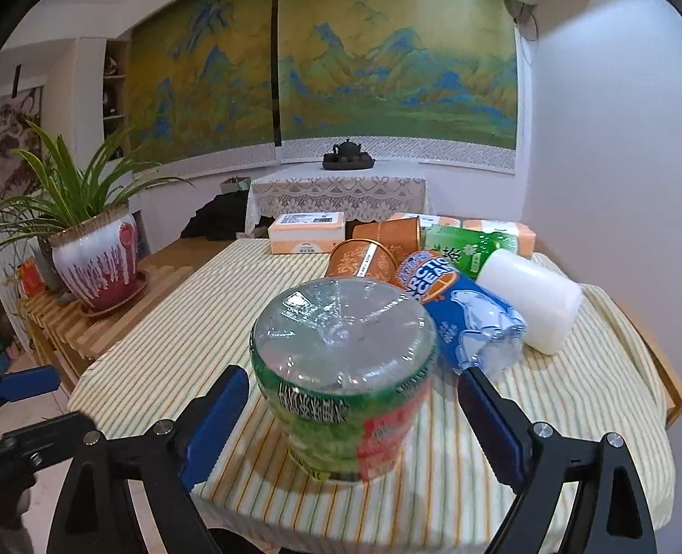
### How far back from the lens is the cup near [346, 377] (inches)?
3.8 in

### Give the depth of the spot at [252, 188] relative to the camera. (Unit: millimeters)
1128 mm

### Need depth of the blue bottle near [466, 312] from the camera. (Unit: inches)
7.3 in

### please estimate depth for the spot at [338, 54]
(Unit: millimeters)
1346 mm

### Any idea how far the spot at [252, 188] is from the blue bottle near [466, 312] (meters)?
1.123 m

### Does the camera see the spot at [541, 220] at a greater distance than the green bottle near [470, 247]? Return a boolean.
true

